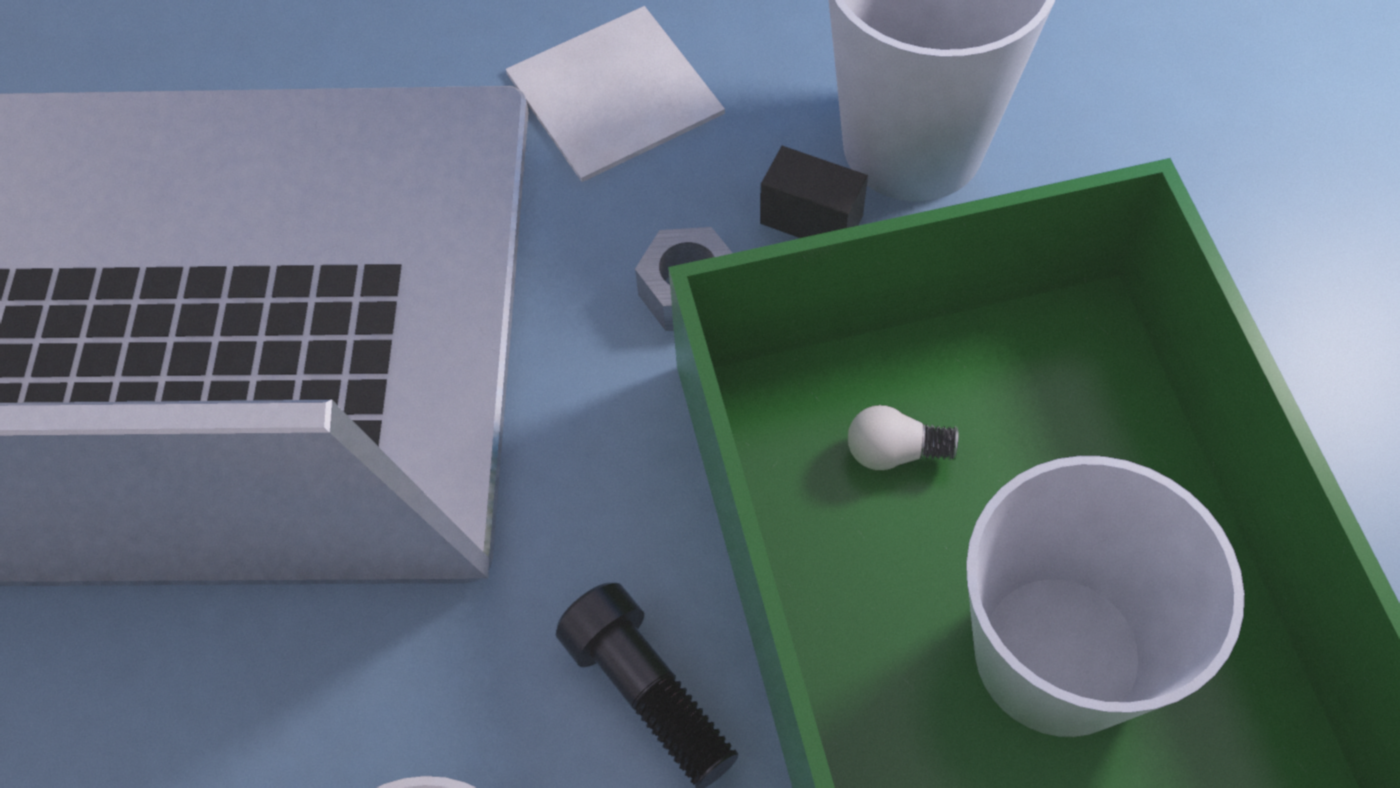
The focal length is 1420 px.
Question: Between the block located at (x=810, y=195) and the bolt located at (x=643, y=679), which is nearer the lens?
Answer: The bolt.

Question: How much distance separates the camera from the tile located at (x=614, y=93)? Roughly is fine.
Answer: 668 millimetres.

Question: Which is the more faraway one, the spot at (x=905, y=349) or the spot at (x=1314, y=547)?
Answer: The spot at (x=905, y=349).

